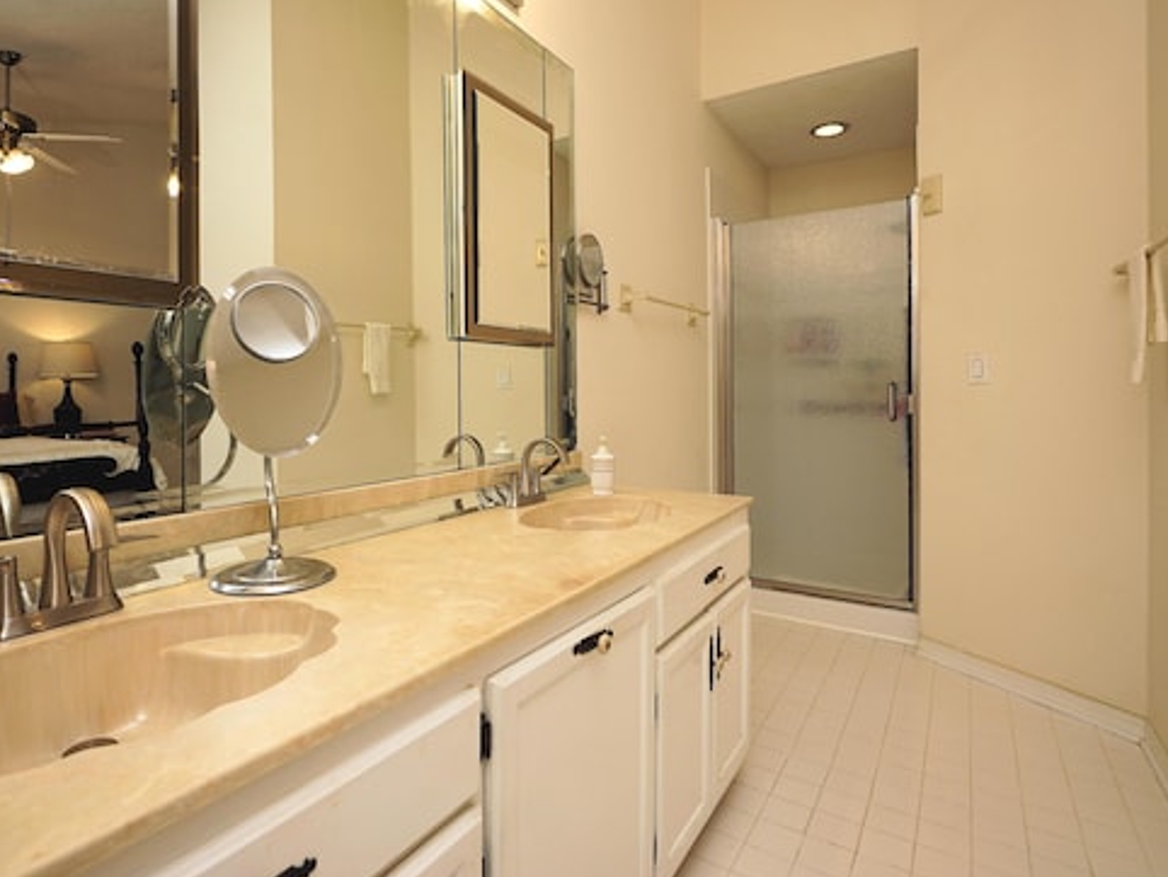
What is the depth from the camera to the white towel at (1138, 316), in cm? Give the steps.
Opposite edges: (1138, 251), (1137, 384)
Real span across the line of sight: about 34.4 cm
Span in the image = sqrt((1138 - 1137)^2 + (384 - 251)^2) = 133 px
Focal length: about 640 px
Distance = focal length * real span / span in the image = 640 * 34.4 / 133 = 165.5 cm
